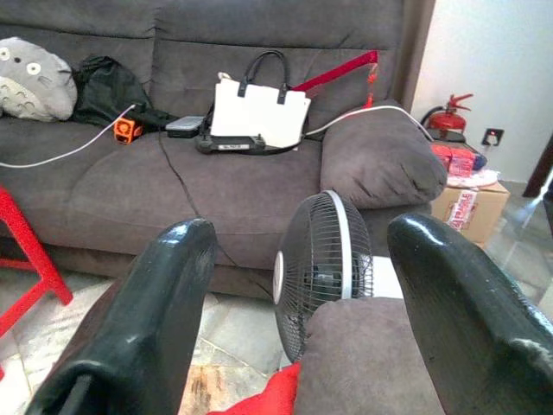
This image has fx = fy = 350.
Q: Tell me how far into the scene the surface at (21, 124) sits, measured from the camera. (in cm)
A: Around 111.0cm.
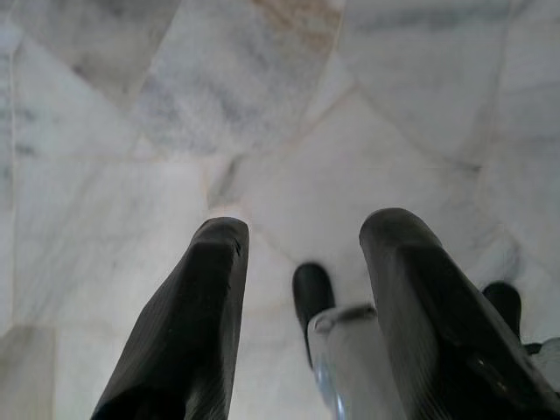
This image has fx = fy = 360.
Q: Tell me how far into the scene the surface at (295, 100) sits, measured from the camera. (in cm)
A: Around 65.8cm.
